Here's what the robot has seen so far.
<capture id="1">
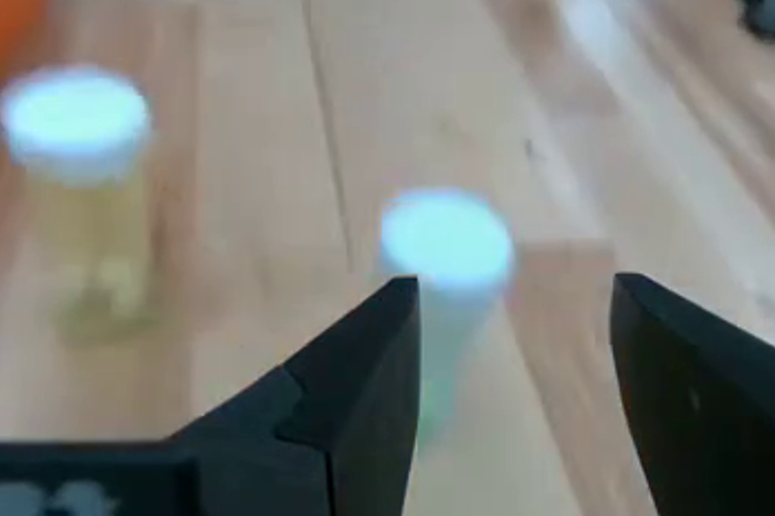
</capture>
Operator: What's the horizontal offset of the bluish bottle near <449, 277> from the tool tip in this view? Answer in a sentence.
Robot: The arm's lateral step to align the jaws with the bluish bottle near <449, 277> is 1.2 centimeters to the left.
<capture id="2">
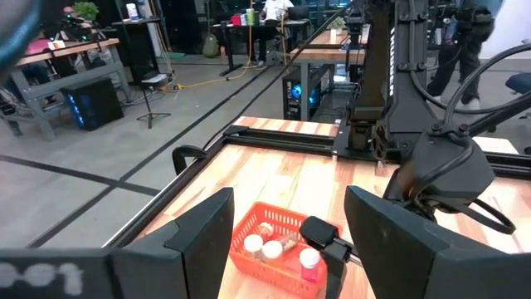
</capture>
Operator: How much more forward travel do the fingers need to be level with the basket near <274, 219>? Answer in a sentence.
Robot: Measured along the approach axis, the fingertips are short of the basket near <274, 219> by 29.7 centimeters.
